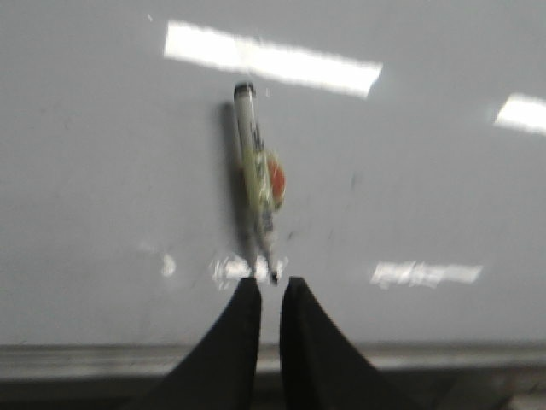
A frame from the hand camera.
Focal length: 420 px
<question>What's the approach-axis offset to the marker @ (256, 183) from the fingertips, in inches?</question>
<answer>~6.2 inches</answer>
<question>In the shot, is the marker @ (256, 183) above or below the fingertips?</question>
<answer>above</answer>
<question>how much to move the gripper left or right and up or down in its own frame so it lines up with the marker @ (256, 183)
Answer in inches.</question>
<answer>0.3 inches left, 0.8 inches down</answer>
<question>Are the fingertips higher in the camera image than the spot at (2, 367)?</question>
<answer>yes</answer>
